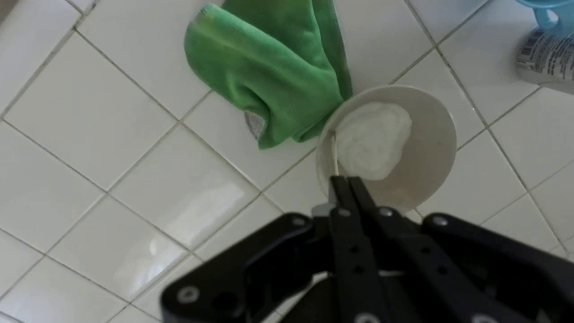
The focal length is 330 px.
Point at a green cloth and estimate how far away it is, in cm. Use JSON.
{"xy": [263, 44], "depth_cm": 26.1}
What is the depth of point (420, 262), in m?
0.092
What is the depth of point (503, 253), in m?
0.102
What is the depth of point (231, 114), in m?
0.317
